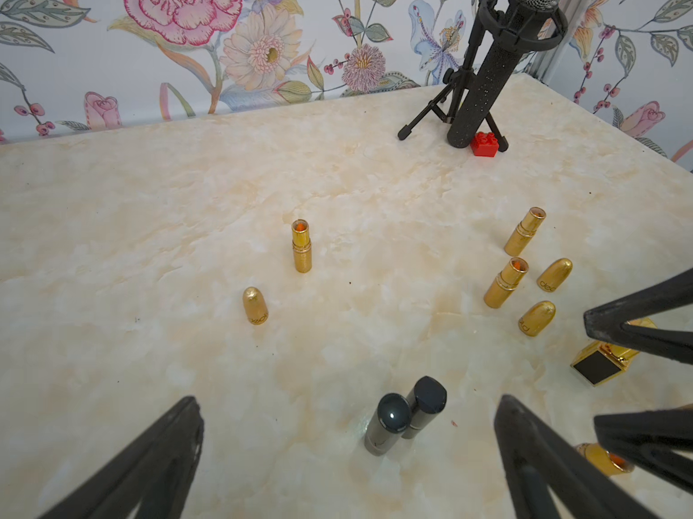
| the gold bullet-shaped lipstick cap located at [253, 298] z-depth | 10.2 inches |
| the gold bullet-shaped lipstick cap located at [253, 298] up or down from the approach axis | down |
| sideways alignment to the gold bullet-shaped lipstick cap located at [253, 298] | 3.2 inches left |
